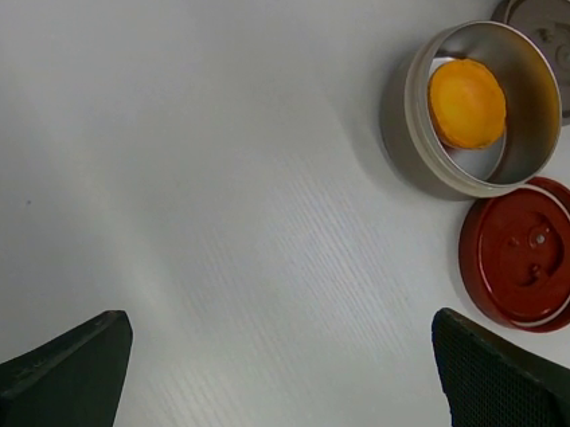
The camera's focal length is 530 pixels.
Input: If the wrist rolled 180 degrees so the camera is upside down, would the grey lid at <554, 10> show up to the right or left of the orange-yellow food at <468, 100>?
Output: Left
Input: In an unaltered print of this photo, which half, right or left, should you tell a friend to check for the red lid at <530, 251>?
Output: Right
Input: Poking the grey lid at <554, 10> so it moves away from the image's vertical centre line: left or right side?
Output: Left
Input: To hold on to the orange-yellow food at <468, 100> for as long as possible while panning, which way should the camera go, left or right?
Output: Right
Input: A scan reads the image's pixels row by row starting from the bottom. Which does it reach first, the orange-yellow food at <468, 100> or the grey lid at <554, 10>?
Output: The orange-yellow food
